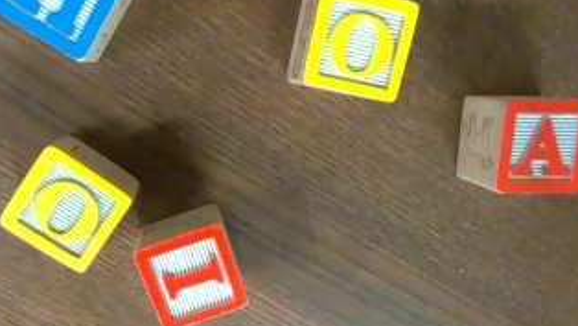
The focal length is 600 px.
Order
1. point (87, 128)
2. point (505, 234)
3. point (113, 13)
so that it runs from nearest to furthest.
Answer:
point (113, 13) → point (87, 128) → point (505, 234)

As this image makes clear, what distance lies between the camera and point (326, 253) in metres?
0.225

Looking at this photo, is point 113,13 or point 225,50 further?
point 225,50

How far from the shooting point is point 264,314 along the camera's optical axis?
22.5 centimetres

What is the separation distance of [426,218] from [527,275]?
5.0 centimetres

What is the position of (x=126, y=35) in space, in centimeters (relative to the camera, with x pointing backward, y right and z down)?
(-20.2, -5.5, -4.2)

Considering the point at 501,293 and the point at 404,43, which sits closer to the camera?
the point at 404,43

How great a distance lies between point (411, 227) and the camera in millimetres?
229

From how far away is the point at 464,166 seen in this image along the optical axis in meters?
0.221

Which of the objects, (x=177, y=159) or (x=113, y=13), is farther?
(x=177, y=159)

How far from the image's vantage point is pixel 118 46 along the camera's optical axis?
20.2cm

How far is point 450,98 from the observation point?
0.224m

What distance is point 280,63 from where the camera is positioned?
212mm

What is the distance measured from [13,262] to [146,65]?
8.5cm

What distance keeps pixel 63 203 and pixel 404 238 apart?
0.408 ft

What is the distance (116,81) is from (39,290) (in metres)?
0.081

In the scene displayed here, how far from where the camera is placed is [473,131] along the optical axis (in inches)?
8.47

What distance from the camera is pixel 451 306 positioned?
23.7cm

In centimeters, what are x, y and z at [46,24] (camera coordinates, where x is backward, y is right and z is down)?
(-17.0, -6.9, -3.9)

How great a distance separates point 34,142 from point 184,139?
5.2 centimetres

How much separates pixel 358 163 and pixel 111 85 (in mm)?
91

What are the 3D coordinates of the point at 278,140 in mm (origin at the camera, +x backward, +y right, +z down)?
(-216, -4, -7)

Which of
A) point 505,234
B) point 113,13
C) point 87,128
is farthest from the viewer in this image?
point 505,234
